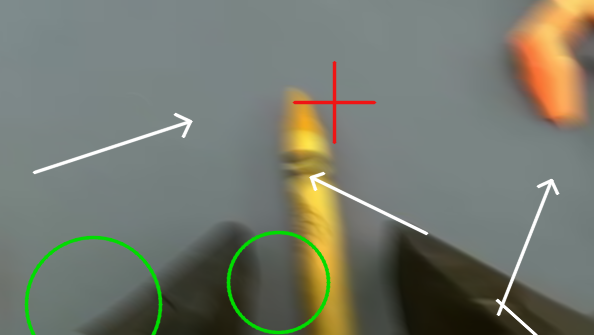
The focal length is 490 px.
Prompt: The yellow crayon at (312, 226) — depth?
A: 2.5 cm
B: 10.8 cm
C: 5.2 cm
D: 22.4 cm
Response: B

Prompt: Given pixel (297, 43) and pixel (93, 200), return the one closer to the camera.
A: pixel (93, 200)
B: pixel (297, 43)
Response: A

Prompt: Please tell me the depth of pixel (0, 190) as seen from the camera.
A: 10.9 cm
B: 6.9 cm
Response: A

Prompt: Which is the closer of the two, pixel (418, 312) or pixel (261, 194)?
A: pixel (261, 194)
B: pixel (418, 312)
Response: B

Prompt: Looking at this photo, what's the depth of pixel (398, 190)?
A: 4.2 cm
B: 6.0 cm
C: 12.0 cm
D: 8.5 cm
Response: C

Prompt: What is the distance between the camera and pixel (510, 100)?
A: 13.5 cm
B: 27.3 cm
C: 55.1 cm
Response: A

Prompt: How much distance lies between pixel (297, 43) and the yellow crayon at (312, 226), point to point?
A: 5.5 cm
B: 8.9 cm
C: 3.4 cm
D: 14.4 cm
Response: A

